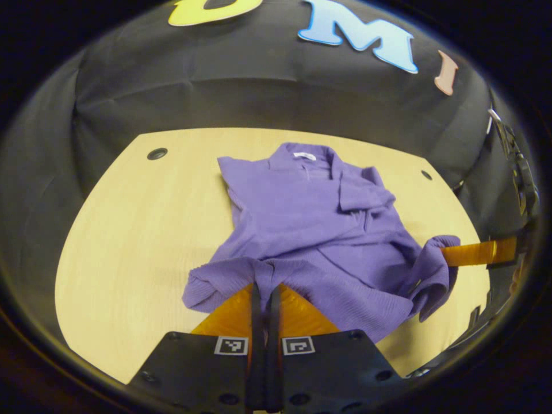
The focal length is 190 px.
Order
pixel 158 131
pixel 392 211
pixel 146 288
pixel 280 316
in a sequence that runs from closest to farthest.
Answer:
pixel 280 316
pixel 146 288
pixel 392 211
pixel 158 131

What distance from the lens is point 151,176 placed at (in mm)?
357

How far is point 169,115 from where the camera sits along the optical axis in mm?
484

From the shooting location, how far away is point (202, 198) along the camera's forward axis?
1.078ft

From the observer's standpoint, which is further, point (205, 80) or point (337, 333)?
point (205, 80)

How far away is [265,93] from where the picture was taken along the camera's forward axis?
1.439 feet

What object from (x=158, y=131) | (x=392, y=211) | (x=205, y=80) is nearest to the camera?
(x=392, y=211)

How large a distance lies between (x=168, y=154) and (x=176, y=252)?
32.9cm

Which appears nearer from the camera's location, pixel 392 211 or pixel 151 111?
pixel 392 211

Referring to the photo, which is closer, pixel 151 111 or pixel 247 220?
pixel 247 220

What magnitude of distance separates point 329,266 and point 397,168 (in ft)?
1.612

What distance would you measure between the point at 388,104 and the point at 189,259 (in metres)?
0.697

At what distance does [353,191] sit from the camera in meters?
0.320

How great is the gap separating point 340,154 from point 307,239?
366 millimetres

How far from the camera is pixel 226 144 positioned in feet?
1.544

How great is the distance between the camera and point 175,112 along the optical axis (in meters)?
0.478

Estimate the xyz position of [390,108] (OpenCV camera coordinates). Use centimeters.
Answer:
(37.6, -36.2, 43.0)

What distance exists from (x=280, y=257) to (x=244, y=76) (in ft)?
1.734

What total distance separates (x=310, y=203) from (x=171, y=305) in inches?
11.06

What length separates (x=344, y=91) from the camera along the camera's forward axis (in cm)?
41.2

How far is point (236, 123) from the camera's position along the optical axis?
0.527 m

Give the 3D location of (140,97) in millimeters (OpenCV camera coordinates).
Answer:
(-465, -448, 398)

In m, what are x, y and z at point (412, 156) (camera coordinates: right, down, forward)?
(0.577, -0.245, 0.588)
